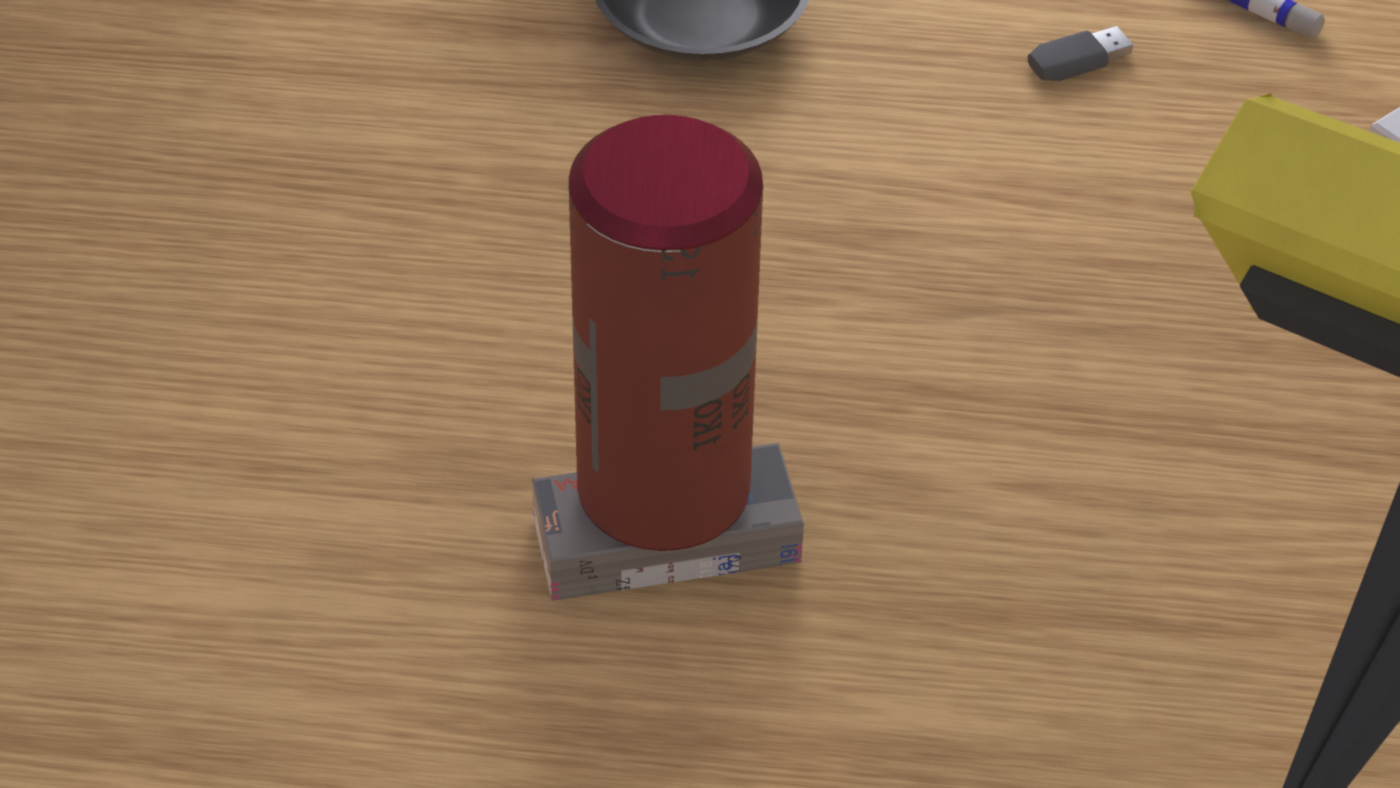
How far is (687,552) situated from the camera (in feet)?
2.712

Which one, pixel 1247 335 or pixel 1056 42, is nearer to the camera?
pixel 1247 335

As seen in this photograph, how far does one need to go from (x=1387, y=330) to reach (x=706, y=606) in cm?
31.4

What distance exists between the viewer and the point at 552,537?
2.697 ft

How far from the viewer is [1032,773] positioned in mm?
790

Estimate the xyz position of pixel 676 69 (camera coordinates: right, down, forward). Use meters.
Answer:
(-0.009, -0.120, 1.002)

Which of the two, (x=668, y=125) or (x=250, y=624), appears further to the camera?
(x=250, y=624)

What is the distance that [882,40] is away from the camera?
3.331 ft

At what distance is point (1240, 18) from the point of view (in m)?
1.027

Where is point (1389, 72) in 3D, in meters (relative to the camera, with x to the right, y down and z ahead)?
(0.256, -0.119, 1.007)

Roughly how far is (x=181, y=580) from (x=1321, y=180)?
411 mm

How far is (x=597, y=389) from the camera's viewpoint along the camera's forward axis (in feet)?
2.538

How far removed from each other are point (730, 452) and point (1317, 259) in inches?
10.61

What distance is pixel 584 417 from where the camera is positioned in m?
0.790

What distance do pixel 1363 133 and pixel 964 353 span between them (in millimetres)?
349

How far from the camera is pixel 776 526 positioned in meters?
0.827

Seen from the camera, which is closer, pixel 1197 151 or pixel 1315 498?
pixel 1315 498

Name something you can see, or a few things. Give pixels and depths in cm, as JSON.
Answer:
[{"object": "can", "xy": [664, 328], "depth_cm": 74.4}]
